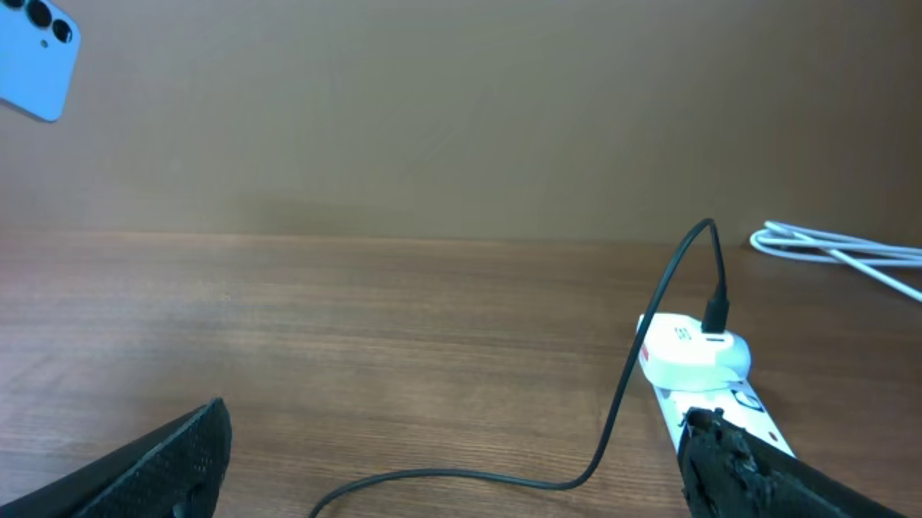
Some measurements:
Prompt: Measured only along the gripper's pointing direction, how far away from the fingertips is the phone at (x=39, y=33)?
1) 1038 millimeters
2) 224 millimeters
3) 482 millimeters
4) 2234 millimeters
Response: 2) 224 millimeters

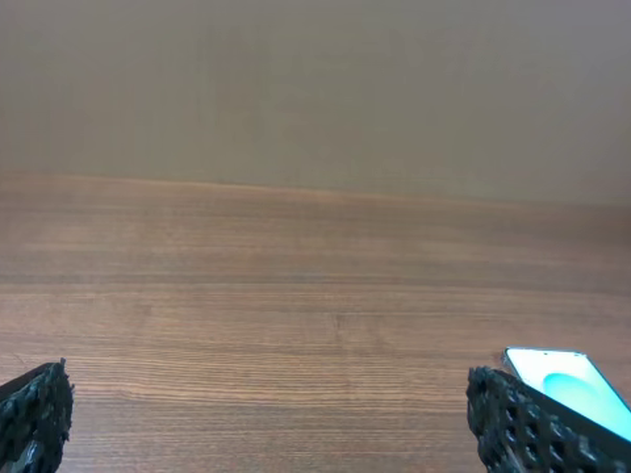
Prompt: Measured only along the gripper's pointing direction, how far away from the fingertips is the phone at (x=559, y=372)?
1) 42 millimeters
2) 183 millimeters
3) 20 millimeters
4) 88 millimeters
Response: 2) 183 millimeters

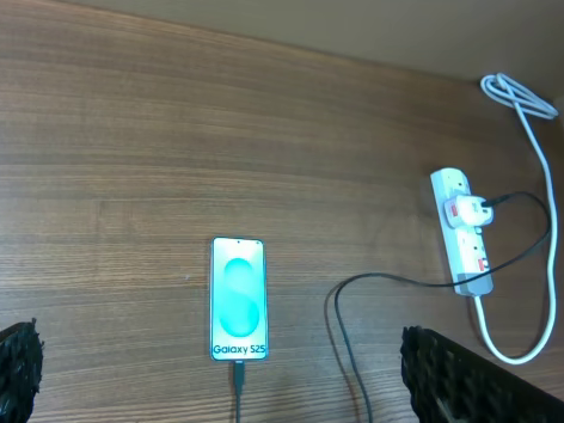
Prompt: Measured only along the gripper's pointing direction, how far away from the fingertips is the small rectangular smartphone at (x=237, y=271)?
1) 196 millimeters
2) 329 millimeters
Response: 2) 329 millimeters

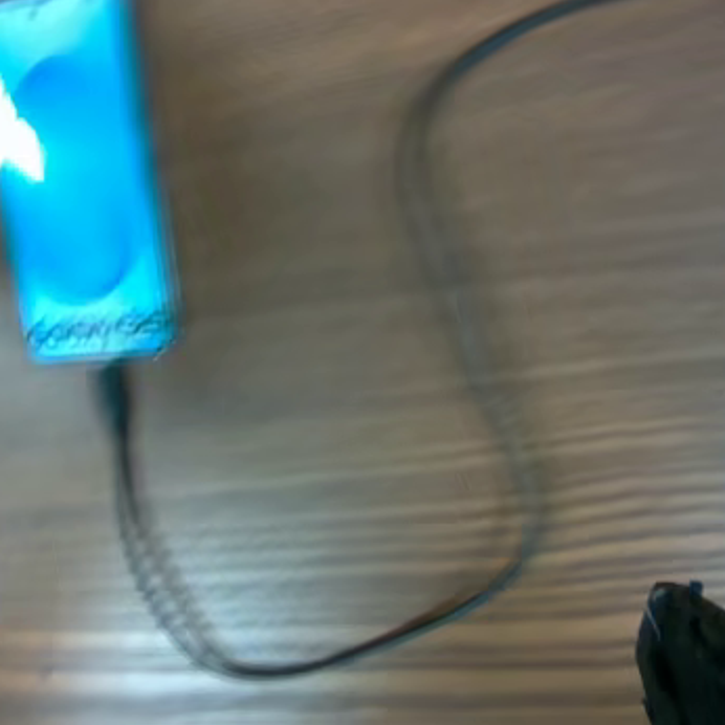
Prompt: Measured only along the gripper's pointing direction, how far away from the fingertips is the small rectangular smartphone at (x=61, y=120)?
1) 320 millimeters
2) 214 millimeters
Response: 2) 214 millimeters

